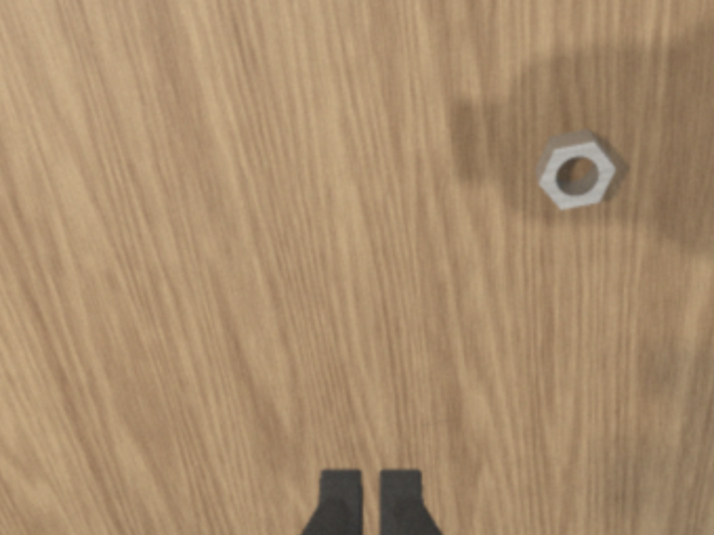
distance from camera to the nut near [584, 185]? Roughly 10.7 in.
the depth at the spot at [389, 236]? Roughly 11.3 in.
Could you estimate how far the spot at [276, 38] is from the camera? Roughly 10.2 in.
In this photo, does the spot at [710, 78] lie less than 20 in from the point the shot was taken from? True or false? True.
